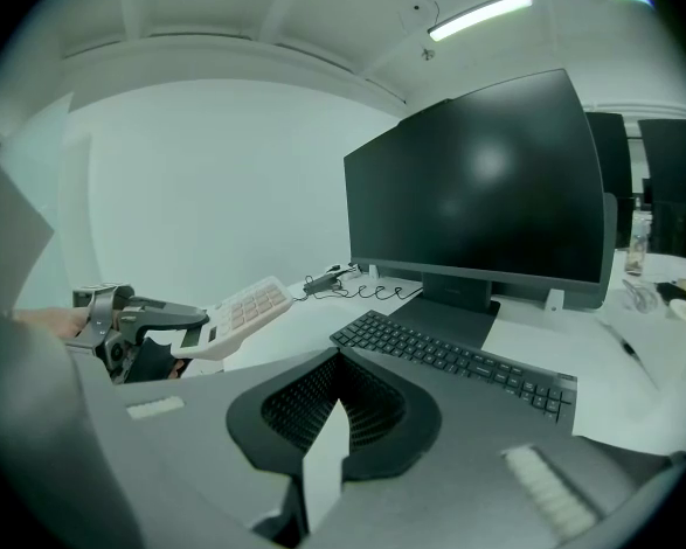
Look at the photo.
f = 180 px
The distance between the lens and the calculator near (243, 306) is 0.198 m.
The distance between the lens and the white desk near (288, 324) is 0.476 m.
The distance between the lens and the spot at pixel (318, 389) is 0.086 m.
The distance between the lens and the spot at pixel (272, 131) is 1.132 m.
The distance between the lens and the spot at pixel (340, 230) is 1.564 m.
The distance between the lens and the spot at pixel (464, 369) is 0.207 m.
